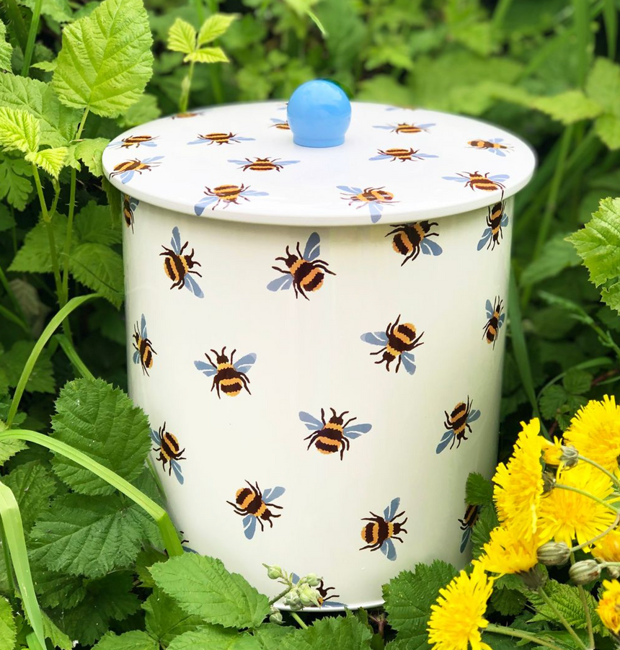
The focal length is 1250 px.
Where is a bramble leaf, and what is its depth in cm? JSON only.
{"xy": [211, 591], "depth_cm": 48.9}
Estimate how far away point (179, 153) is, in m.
0.516
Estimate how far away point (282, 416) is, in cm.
49.2
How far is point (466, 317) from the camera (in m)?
0.506
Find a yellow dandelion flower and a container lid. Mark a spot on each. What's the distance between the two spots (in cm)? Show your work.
Yellow dandelion flower: at (520, 481), depth ≈ 44.9 cm
Container lid: at (319, 174), depth ≈ 49.2 cm
Difference across the image ≈ 13.6 cm
Depth difference = 49.2 - 44.9 = 4.3 cm
Total distance = √(difference across the image² + depth difference²) = √(13.6² + 4.3²) = 14.3 cm
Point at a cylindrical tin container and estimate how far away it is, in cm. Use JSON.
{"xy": [319, 333], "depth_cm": 48.1}
